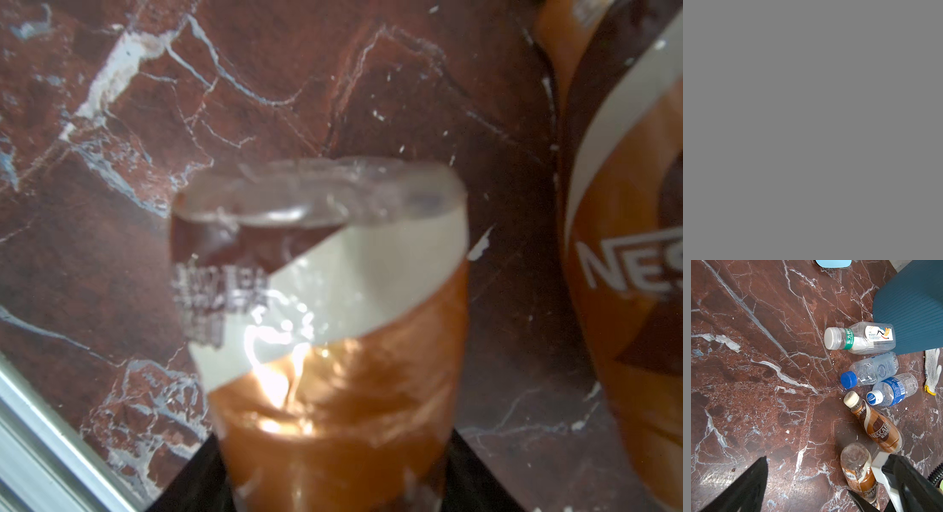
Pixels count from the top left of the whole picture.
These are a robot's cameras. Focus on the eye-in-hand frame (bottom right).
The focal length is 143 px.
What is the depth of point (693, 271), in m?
0.191
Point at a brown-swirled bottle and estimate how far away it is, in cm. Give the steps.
Location: (876, 427)
Edge pixels: (848, 392), (899, 450)
Apparent span = √((899 - 848)² + (450 - 392)²) = 77 px
True span ≈ 16.7 cm
Distance from the camera = focal length × true span / apparent span = 143 × 16.7 / 77 = 31.0 cm
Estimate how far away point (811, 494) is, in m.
0.260
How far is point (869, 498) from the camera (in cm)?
26.7
